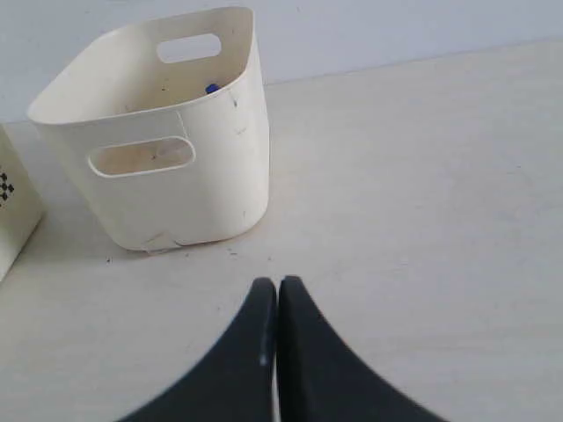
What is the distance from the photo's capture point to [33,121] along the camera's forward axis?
0.313 m

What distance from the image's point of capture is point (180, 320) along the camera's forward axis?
33.0cm

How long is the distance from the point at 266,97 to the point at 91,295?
36.2 cm

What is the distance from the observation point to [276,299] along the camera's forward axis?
0.104 meters

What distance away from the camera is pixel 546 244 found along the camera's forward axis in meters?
0.324

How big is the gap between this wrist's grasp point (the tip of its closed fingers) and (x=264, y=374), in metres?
0.047

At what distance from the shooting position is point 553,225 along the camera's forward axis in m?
0.337

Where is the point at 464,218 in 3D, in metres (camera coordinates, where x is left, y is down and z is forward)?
(-0.153, 0.021, 0.359)

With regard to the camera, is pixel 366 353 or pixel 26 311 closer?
pixel 366 353

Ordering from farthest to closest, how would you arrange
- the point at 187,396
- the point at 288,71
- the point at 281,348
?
the point at 288,71
the point at 281,348
the point at 187,396

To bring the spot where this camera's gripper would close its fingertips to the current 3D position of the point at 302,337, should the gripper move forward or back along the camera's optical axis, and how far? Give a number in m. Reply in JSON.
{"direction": "back", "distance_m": 0.034}

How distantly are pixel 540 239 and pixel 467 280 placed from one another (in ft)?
0.229

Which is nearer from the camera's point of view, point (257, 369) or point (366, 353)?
point (257, 369)

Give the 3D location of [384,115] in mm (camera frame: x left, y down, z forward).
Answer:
(-124, -92, 514)

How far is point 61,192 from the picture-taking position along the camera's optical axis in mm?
511

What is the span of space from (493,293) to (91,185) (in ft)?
1.004

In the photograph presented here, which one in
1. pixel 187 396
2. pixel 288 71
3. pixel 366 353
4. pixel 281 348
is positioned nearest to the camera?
pixel 187 396

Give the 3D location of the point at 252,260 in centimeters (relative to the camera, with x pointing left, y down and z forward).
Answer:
(2.3, 5.7, 36.6)

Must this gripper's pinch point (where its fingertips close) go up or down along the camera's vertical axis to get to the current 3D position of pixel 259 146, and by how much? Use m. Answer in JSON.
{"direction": "up", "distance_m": 0.072}

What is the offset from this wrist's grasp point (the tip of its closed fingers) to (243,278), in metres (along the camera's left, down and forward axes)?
(0.029, 0.037, 0.232)

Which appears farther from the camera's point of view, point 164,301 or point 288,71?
point 288,71

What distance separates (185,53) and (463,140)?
1.308ft

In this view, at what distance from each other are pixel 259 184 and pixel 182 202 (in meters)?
0.071

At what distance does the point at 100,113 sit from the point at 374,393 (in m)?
0.446

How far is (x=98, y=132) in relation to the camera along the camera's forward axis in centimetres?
30.5

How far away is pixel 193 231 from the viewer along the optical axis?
1.234ft

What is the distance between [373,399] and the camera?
6.5 centimetres
